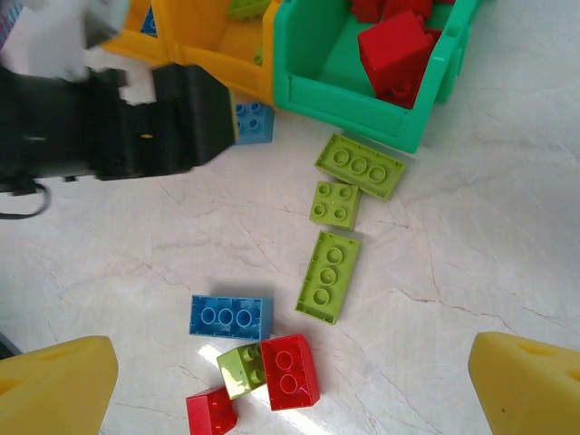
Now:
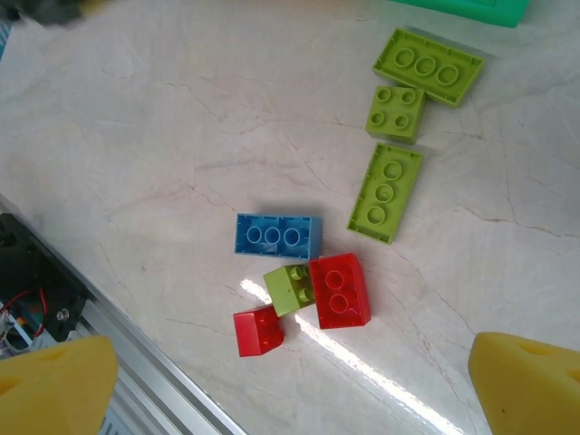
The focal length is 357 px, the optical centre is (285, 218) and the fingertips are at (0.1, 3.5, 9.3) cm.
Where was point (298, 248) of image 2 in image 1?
[250, 328]
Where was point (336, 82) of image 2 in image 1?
[284, 175]
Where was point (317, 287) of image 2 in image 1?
[268, 368]
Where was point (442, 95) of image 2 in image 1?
[373, 191]
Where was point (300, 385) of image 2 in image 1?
out of view
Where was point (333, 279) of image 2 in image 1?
[282, 360]
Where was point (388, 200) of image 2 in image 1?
[332, 282]
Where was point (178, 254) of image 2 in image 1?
[132, 333]
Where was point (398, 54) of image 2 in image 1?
[335, 154]
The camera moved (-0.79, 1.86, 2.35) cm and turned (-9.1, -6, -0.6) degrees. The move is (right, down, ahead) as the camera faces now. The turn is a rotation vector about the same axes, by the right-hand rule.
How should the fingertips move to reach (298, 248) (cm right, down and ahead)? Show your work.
In image 1: (250, 328)
Lens distortion: small
Corrected for the turn = (250, 328) rotated by (9.1, 6, 0.6) degrees = (287, 268)
Parallax in y = 268 − 248 = 20 px
Pixels from centre = 268 − 218 = 50 px
Depth = (focal length × move down − pixels from centre × move ahead) ÷ parallax = (357 × 1.86 − 50 × 2.35) ÷ 20 = (664.02 − 117.5) ÷ 20 = 546.52 ÷ 20 = 27.3 cm
Right of the camera = (x − centre x) × depth ÷ focal length = (298 − 285) × 27.3 ÷ 357 = 1.0 cm
Down from the camera = (y − centre y) × depth ÷ focal length = (248 − 218) × 27.3 ÷ 357 = 2.3 cm
Offset = (right, down, depth) − fingertips = (1.0, 2.3, 27.3) − (0.1, 3.5, 9.3) = (0.9, -1.2, 18.0) cm
Between the fingers? no
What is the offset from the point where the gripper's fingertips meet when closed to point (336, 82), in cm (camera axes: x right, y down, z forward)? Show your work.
In image 1: (284, 175)
Lens distortion: small
Corrected for the turn = (284, 175) rotated by (9.1, 6, 0.6) degrees = (323, 116)
Parallax in y = 116 − 82 = 34 px
Pixels from centre = 116 − 218 = -102 px
Depth = (focal length × move down − pixels from centre × move ahead) ÷ parallax = (357 × 1.86 − (-102) × 2.35) ÷ 34 = (664.02 − (-239.7)) ÷ 34 = 903.72 ÷ 34 = 26.6 cm
Right of the camera = (x − centre x) × depth ÷ focal length = (336 − 285) × 26.6 ÷ 357 = 3.8 cm
Down from the camera = (y − centre y) × depth ÷ focal length = (82 − 218) × 26.6 ÷ 357 = -10.1 cm
Offset = (right, down, depth) − fingertips = (3.8, -10.1, 26.6) − (0.1, 3.5, 9.3) = (3.7, -13.6, 17.3) cm
Between the fingers? no
